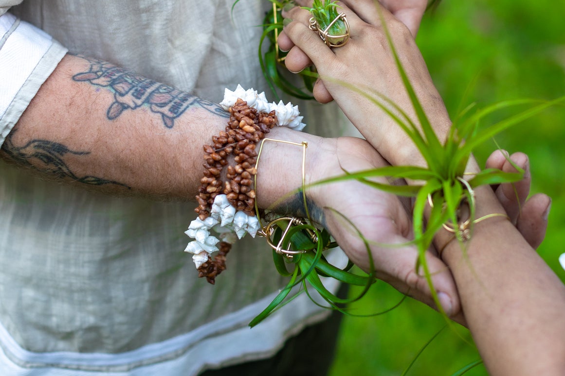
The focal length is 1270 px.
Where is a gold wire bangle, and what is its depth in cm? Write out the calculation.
Position in the image: (291, 220)
Edge pixels: (282, 138), (283, 257)
Apparent span = √((283 - 282)² + (257 - 138)²) = 119 px
True span ≈ 6.2 cm
Distance = focal length · true span / apparent span = 1270 · 6.2 / 119 = 66.2 cm
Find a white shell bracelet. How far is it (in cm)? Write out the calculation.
Position in the image: (220, 208)
Edge pixels: (199, 266), (264, 94)
Apparent span = √((264 - 199)² + (266 - 94)²) = 184 px
True span ≈ 9.7 cm
Distance = focal length · true span / apparent span = 1270 · 9.7 / 184 = 67.0 cm
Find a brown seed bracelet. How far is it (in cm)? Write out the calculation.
Position in the image: (237, 172)
Edge pixels: (206, 279), (246, 102)
Apparent span = √((246 - 206)² + (279 - 102)²) = 181 px
True span ≈ 9.4 cm
Distance = focal length · true span / apparent span = 1270 · 9.4 / 181 = 66.0 cm
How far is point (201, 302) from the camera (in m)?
0.766
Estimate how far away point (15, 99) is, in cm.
64.7
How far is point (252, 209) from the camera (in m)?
0.658
